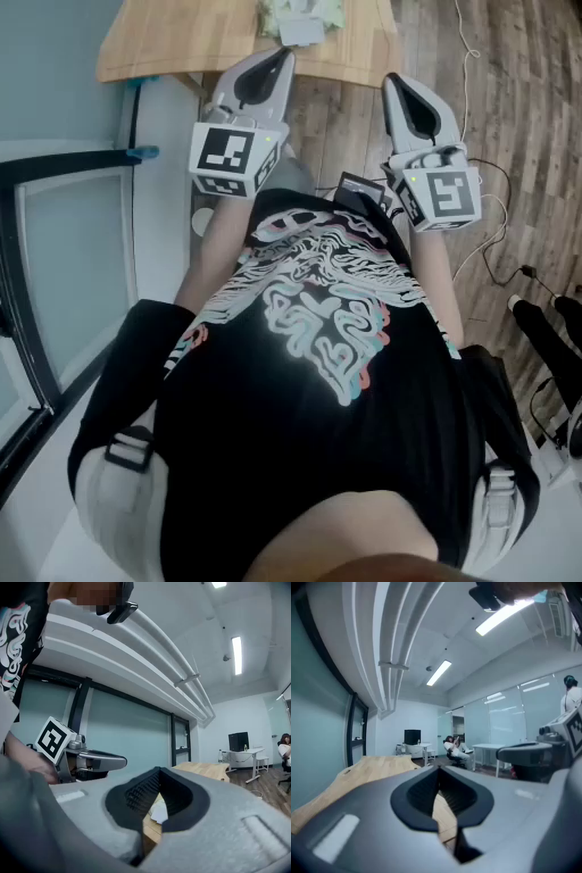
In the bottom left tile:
Measured in 3D, the distance from pixel (x=103, y=680) to pixel (x=127, y=685) is 0.30 meters.
From the lens, pixel (x=209, y=673) is about 2.14 meters away.
Along the camera's viewing axis, pixel (x=127, y=685) is 1.01 meters out.
Pixel (x=216, y=659) appears at a camera distance of 1.58 meters.
The camera sees pixel (x=103, y=680) at a depth of 0.90 meters.
Relative to the camera, pixel (x=223, y=727) sits at a depth of 2.32 meters.
The estimated depth of pixel (x=116, y=680) from the camera is 0.90 meters.
The z-distance from the camera to pixel (x=215, y=704) is 2.63 meters.
